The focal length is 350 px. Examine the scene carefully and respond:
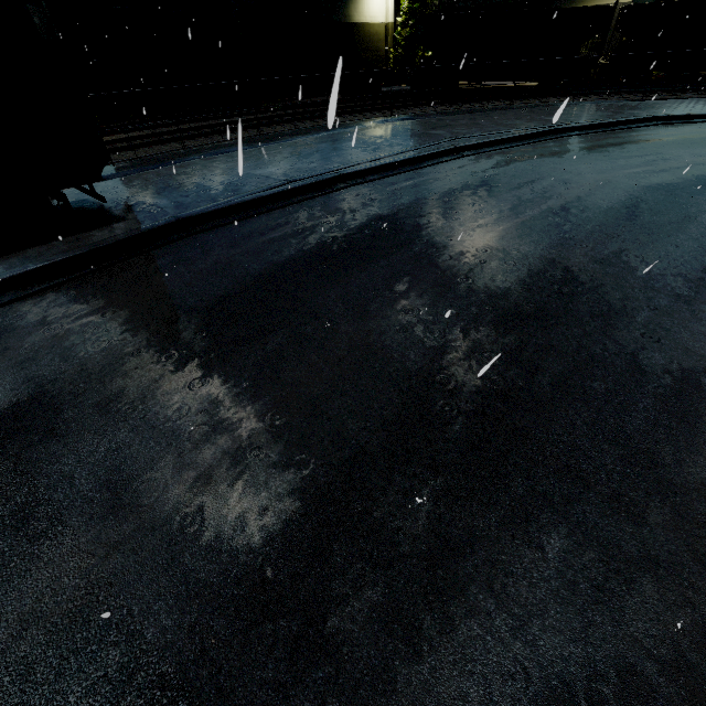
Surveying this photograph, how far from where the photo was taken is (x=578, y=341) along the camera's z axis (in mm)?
4590

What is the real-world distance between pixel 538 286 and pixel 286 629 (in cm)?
558

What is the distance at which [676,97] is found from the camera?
69.2ft

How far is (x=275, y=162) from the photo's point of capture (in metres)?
11.8

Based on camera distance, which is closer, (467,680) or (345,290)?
(467,680)

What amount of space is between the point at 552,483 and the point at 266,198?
883 cm

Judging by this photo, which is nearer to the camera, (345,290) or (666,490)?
(666,490)

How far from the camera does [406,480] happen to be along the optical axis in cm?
321

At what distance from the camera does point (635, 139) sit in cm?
1346

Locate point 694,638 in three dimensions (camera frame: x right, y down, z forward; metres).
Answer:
(2.22, 1.85, 2.29)

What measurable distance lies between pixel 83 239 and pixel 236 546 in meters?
7.51

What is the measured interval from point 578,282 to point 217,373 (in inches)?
222

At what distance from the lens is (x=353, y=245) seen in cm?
716

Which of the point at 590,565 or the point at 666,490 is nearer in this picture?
the point at 590,565

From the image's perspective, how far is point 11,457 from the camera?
3.58m

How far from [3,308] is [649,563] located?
890cm

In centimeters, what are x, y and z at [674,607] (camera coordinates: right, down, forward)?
(221, 174, 242)

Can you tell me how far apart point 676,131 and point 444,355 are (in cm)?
1782

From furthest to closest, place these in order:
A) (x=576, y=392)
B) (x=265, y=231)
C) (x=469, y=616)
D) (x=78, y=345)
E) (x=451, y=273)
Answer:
1. (x=265, y=231)
2. (x=451, y=273)
3. (x=78, y=345)
4. (x=576, y=392)
5. (x=469, y=616)

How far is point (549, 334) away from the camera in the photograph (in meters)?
4.72

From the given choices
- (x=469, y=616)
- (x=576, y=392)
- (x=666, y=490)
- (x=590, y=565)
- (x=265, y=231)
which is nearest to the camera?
(x=469, y=616)

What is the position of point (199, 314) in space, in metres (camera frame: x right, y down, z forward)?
(-2.37, -0.59, 5.45)

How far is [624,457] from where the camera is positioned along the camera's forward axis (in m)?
3.30
